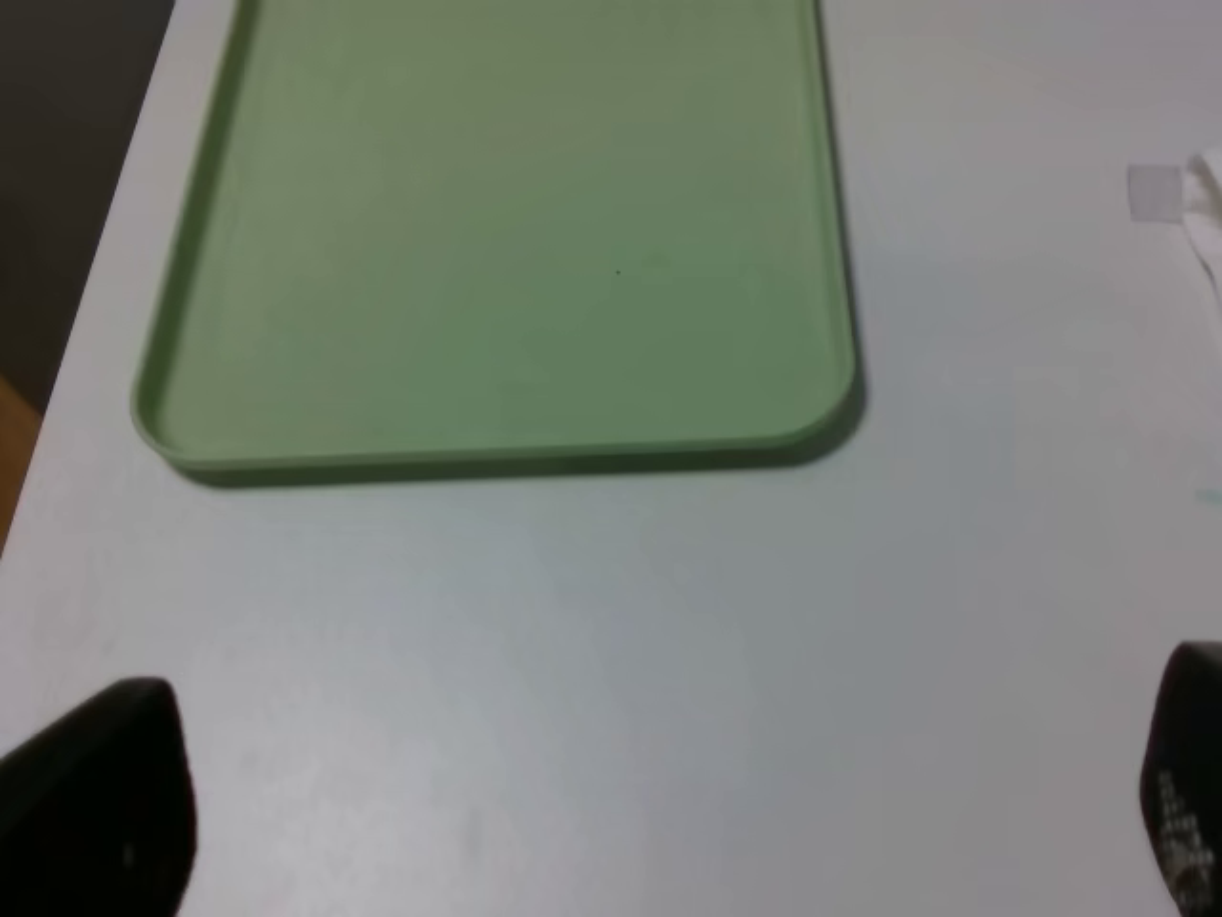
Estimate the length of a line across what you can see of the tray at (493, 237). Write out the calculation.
Physical size ≈ 25.9 cm
Edges: (176, 241), (841, 241)
Size in pixels = 841 - 176 = 665 px
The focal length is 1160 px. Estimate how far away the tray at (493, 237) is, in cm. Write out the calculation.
Depth = focal length × physical size / size in pixels = 1160 × 25.9 / 665 = 45.2 cm
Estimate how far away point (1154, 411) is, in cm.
38.6
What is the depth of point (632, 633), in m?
0.365
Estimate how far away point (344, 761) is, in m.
0.352
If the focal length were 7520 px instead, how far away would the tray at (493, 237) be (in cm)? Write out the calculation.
Depth = focal length × physical size / size in pixels = 7520 × 25.9 / 665 = 292.9 cm
